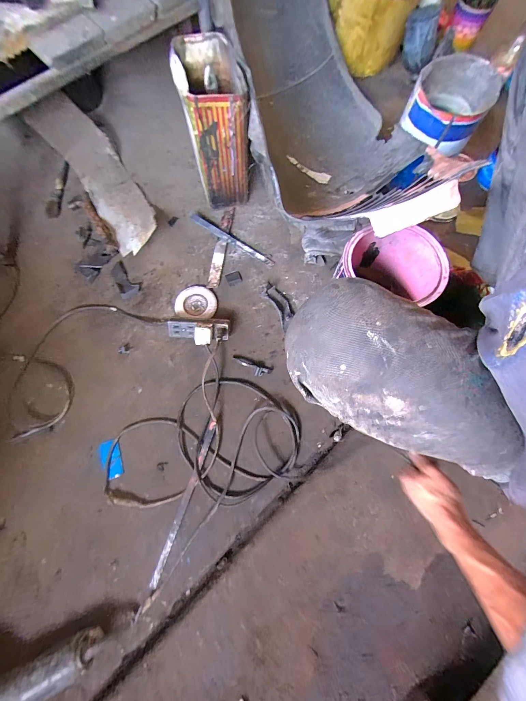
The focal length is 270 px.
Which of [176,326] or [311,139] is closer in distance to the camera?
[176,326]

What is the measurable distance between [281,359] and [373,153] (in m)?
0.505

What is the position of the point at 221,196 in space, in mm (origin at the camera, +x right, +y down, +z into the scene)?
(-99, -366, 642)

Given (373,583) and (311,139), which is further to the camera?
(311,139)

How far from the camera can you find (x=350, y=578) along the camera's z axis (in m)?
0.487

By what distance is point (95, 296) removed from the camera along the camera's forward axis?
612 millimetres

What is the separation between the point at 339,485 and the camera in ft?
1.732

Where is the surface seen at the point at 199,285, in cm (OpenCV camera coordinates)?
(-14.8, -15.1, 62.3)

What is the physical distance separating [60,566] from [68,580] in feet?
0.086

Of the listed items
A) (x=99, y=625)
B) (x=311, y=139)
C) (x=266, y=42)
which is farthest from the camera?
(x=311, y=139)

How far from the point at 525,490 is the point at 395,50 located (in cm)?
109.4

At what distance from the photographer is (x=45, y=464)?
52.9 cm

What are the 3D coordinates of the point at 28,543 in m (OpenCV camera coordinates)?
(-0.429, 0.354, 0.494)

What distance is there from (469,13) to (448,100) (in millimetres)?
389

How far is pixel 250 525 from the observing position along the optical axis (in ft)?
1.687

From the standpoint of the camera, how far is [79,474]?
20.72 inches

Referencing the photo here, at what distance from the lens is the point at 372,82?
782 millimetres

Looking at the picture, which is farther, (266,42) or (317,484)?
(266,42)

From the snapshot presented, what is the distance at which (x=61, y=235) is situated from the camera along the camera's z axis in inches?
24.59

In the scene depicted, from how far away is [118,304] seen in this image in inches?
23.93

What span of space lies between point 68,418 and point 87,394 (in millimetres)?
57

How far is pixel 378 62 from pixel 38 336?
1136 mm

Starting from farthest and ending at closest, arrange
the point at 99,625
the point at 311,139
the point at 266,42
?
the point at 311,139, the point at 266,42, the point at 99,625
